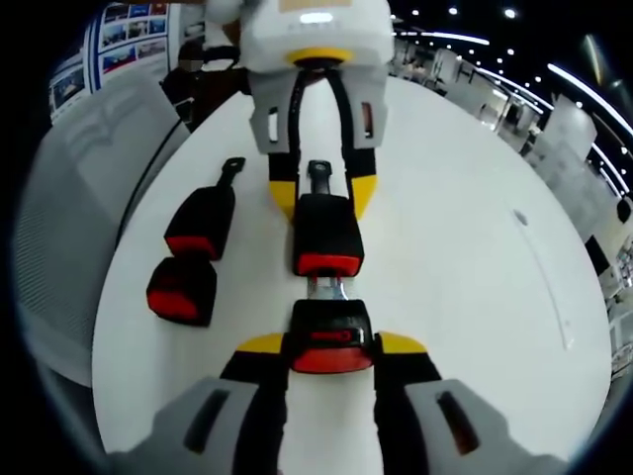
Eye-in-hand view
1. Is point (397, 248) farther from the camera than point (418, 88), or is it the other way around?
point (418, 88)
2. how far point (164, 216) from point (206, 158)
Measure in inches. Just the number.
4.4
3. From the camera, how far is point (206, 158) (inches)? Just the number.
9.8
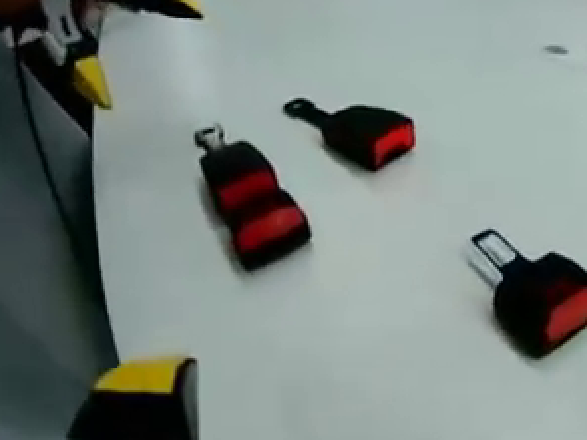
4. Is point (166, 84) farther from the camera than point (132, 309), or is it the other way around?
point (166, 84)
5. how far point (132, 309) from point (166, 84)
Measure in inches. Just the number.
15.1
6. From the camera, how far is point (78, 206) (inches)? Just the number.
15.4
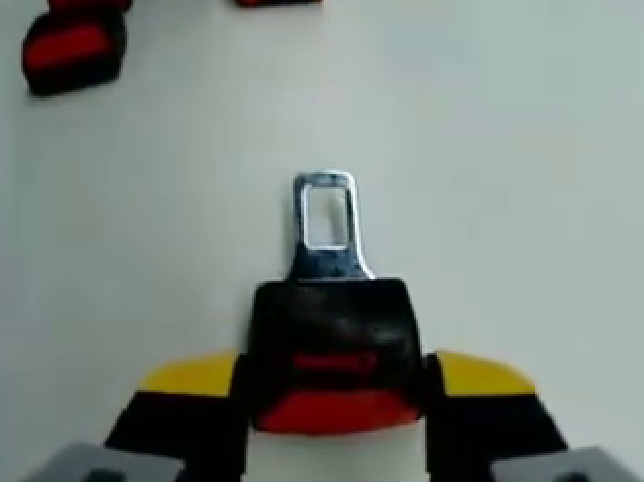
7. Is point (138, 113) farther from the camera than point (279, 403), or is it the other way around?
point (138, 113)
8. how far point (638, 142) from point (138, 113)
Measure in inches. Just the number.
10.2
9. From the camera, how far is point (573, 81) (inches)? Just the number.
8.0
